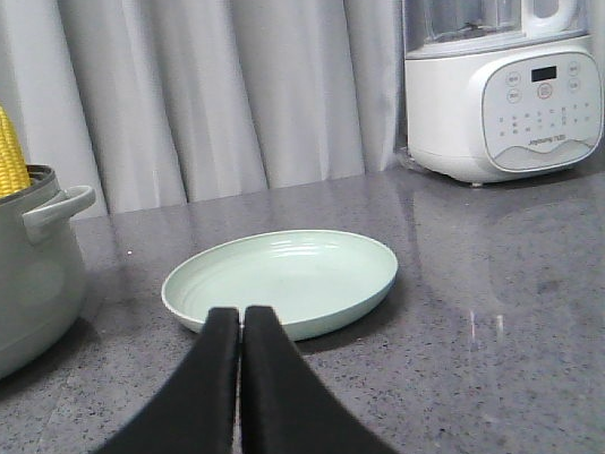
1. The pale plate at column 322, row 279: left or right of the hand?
The pale plate at column 322, row 279? right.
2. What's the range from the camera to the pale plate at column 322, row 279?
I'd estimate 49.7 centimetres.
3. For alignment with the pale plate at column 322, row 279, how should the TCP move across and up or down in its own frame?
Move the gripper 7.4 centimetres to the right and 16.6 centimetres down.
